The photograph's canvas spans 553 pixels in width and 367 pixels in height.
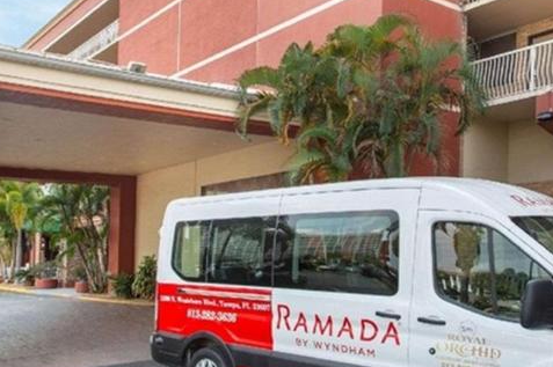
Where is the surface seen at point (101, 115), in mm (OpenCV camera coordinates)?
(-2879, -1160, 11963)

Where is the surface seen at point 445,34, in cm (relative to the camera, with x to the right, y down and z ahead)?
(366, -324, 1466)

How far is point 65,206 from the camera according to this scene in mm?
23605

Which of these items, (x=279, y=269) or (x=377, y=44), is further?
(x=377, y=44)

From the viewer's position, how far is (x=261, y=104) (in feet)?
39.9

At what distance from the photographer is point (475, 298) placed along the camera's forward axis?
5252 mm

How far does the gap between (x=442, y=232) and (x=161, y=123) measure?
26.0 ft

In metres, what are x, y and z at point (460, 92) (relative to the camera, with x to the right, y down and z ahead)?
(3.38, -1.68, 12.48)

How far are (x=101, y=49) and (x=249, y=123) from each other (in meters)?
17.2

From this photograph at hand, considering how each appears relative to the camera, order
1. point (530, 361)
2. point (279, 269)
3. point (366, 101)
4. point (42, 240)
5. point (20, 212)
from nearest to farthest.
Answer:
1. point (530, 361)
2. point (279, 269)
3. point (366, 101)
4. point (20, 212)
5. point (42, 240)

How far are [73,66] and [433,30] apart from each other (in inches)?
297

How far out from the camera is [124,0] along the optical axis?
25.0 m

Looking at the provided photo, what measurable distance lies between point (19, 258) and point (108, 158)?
18.1m

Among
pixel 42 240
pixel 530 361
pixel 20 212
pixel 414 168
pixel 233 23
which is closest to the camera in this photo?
pixel 530 361

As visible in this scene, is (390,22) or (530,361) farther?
(390,22)

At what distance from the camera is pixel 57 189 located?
2476 cm

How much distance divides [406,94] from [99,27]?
23856 mm

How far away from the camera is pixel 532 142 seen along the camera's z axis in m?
14.5

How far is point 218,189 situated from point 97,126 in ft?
16.9

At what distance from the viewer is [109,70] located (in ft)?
35.5

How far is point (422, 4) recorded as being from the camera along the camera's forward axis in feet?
46.4

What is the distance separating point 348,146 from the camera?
36.7 ft

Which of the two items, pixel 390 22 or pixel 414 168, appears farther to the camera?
pixel 414 168
